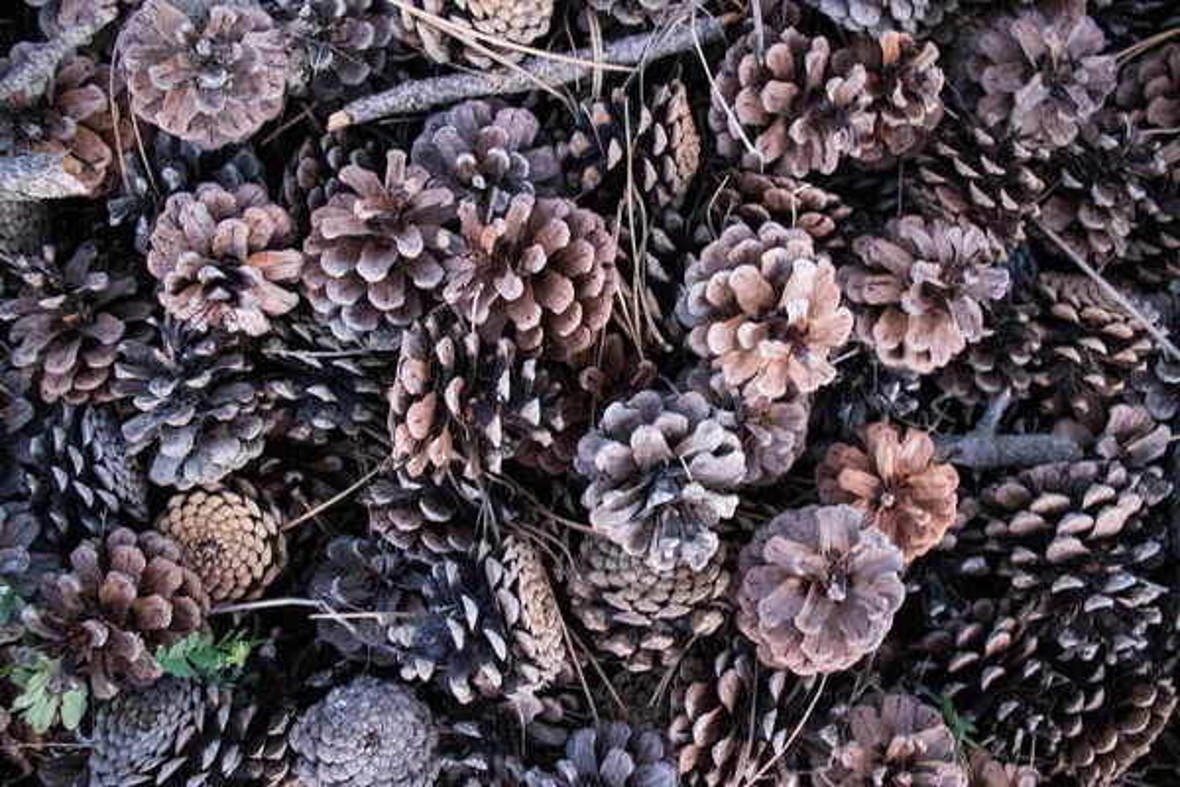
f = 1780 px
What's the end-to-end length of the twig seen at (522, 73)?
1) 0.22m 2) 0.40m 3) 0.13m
3
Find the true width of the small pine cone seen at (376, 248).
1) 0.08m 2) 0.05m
2
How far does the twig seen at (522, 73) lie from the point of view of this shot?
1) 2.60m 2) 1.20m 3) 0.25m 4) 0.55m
4
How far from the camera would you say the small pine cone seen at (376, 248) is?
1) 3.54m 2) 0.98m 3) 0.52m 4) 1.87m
3
